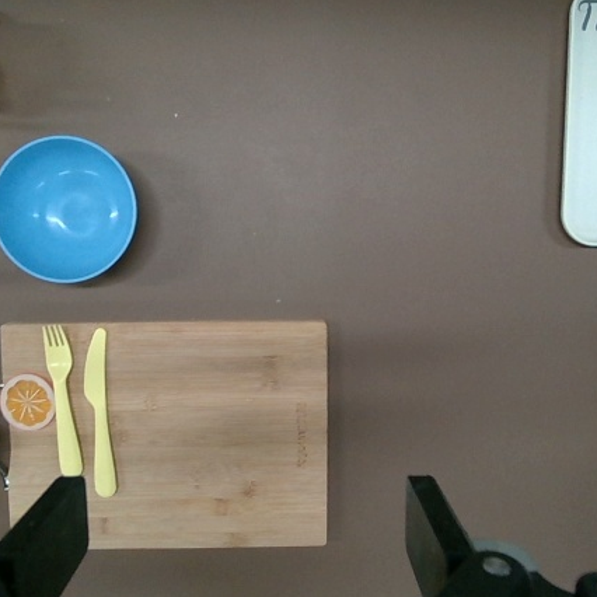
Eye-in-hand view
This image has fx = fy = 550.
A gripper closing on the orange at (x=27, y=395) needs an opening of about 55 mm.
